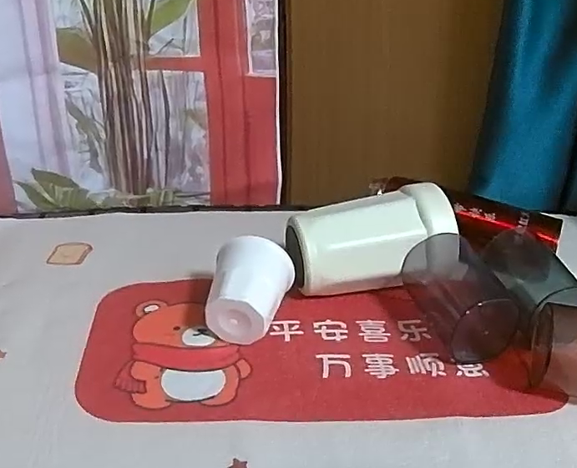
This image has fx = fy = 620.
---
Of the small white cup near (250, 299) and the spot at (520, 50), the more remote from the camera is the spot at (520, 50).
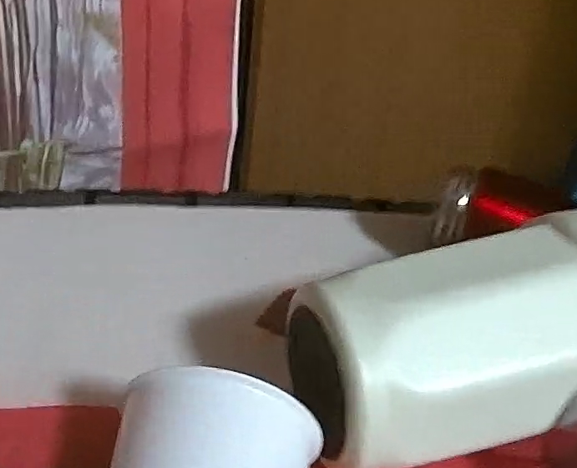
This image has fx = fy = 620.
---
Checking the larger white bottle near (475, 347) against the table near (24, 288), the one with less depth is the larger white bottle.
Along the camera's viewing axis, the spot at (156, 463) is 14.6 cm out.
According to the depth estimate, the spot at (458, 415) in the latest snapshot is 18.7 cm from the camera.
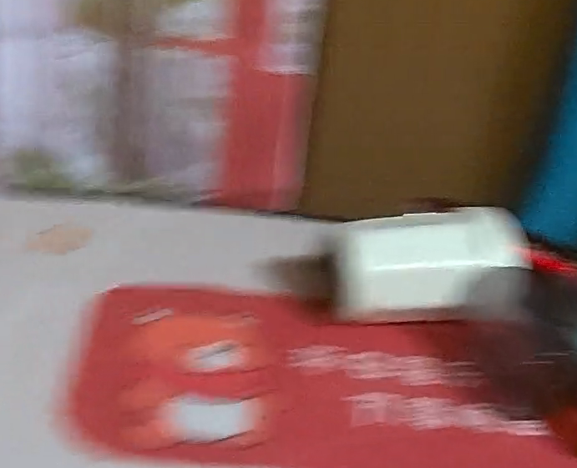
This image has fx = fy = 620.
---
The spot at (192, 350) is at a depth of 38.9 cm.
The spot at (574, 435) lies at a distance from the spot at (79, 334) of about 33.8 cm.
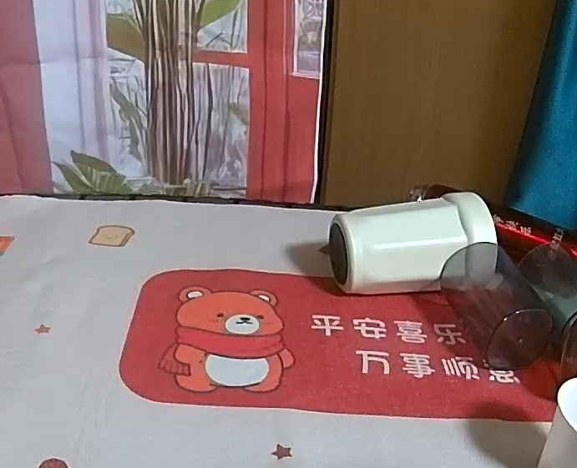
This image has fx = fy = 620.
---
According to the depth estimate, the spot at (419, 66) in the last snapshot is 76.3 cm from the camera.
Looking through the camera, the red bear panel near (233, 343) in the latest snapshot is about 46.1 cm away.
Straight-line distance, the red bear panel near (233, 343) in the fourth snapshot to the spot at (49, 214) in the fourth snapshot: 29.4 cm.
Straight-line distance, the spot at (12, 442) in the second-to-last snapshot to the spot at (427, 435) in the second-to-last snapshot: 24.0 cm.
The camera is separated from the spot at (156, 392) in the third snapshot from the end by 16.1 cm.
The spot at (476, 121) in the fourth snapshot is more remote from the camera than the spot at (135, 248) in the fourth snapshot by 16.5 cm.
